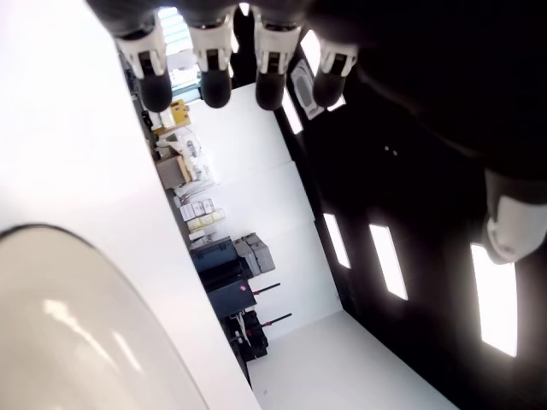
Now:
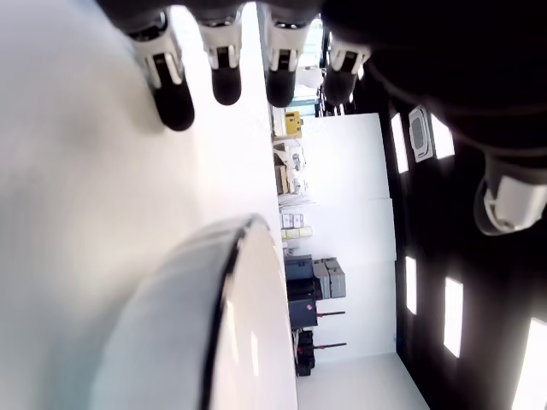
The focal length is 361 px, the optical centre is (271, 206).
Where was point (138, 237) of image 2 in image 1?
out of view
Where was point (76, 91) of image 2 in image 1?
out of view
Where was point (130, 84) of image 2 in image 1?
out of view
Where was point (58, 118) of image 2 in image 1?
out of view
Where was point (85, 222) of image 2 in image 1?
out of view
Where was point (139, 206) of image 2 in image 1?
out of view
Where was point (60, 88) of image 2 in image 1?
out of view
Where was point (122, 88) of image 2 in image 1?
out of view
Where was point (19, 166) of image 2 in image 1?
out of view
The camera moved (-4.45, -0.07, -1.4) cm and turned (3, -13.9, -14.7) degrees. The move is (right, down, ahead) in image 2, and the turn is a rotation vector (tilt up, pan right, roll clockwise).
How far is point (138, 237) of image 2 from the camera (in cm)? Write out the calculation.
In image 1: out of view, so can't triangulate
Depth by eye ≈ 10.1 cm
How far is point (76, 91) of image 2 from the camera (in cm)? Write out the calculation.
In image 1: out of view, so can't triangulate
Depth by eye ≈ 7.0 cm
